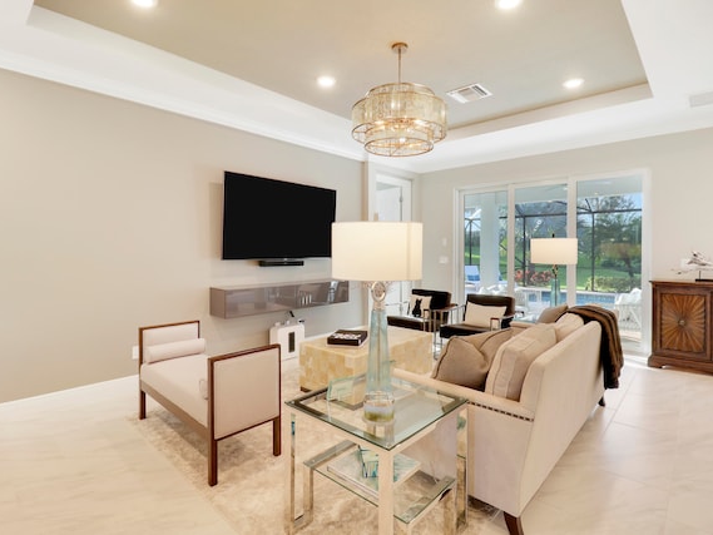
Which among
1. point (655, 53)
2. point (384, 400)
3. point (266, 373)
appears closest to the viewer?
point (384, 400)

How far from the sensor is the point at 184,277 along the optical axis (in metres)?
4.07

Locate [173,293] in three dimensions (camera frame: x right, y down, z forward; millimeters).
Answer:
(-1840, 264, 3987)

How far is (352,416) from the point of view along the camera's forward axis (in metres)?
1.77

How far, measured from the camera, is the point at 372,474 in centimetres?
180

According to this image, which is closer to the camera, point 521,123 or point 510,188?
point 521,123

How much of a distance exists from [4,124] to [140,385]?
2.24 metres

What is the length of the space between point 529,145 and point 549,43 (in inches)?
99.1

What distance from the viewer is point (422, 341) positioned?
3703mm

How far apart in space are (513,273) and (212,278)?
13.8ft

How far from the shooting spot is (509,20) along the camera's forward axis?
2808mm

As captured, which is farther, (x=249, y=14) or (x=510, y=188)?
(x=510, y=188)

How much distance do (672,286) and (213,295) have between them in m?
4.82

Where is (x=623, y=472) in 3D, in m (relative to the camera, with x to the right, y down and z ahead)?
(1.54, 1.19, 2.31)

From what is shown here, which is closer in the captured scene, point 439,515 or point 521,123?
point 439,515

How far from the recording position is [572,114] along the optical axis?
429cm

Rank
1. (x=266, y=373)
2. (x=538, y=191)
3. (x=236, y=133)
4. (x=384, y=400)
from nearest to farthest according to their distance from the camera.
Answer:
(x=384, y=400)
(x=266, y=373)
(x=236, y=133)
(x=538, y=191)

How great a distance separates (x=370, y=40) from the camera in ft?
10.0

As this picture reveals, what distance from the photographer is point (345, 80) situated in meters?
3.76

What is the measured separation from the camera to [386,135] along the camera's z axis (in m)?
3.37

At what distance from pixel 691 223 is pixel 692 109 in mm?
1221

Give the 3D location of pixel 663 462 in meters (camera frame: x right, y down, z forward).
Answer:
(1.86, 1.18, 2.41)

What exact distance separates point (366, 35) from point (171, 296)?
9.73 ft
